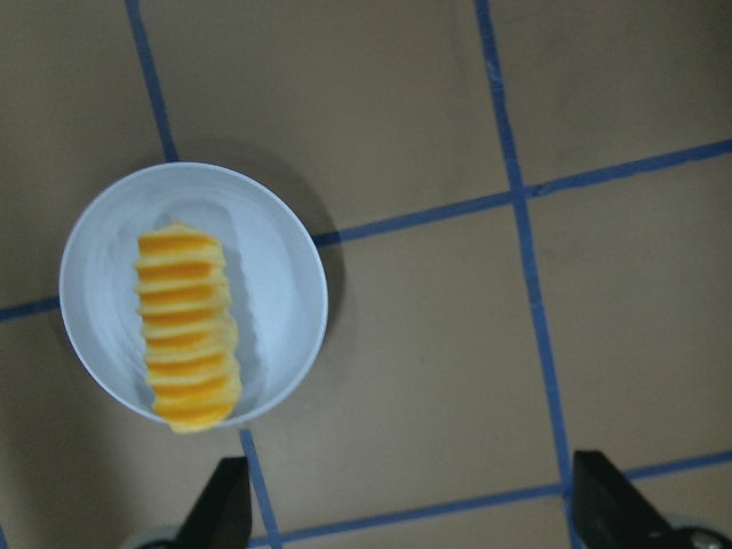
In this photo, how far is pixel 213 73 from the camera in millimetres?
388

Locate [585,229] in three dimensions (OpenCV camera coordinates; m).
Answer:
(0.160, -0.033, 0.393)

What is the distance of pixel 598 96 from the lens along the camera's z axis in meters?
0.377

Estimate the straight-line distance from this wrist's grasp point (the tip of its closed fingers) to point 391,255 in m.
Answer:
0.254

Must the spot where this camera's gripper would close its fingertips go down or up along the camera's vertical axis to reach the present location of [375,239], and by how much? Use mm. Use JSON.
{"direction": "up", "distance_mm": 84}

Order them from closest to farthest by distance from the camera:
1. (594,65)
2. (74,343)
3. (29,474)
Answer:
1. (594,65)
2. (74,343)
3. (29,474)

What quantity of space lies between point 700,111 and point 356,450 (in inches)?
14.20

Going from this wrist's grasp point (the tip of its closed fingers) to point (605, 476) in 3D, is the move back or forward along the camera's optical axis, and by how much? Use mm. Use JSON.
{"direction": "back", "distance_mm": 32}

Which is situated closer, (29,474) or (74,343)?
(74,343)

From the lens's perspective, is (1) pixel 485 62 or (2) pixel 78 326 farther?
(2) pixel 78 326

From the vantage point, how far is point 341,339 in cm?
41.7

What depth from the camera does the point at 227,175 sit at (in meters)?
0.376

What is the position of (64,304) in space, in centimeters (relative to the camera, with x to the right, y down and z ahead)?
(-22.6, 2.2, 39.4)

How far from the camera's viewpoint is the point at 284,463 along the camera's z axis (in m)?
0.437

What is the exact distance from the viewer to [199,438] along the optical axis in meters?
0.438

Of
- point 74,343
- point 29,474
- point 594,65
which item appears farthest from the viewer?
point 29,474

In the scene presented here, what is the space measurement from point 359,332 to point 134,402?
0.180 metres

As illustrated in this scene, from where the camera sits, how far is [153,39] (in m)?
0.385

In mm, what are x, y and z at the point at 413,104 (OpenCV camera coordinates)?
(33, -123, 385)

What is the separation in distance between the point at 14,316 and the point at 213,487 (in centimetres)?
39.2

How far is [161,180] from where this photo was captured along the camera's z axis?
38.4 cm

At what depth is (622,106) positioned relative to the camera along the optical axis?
37.8 cm

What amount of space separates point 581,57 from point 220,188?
0.274 meters

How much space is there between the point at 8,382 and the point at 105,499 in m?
0.127

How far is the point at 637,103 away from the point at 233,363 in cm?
34.8

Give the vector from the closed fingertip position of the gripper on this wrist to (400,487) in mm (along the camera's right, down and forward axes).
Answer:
(15, 117, 275)

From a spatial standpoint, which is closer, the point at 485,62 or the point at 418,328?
the point at 485,62
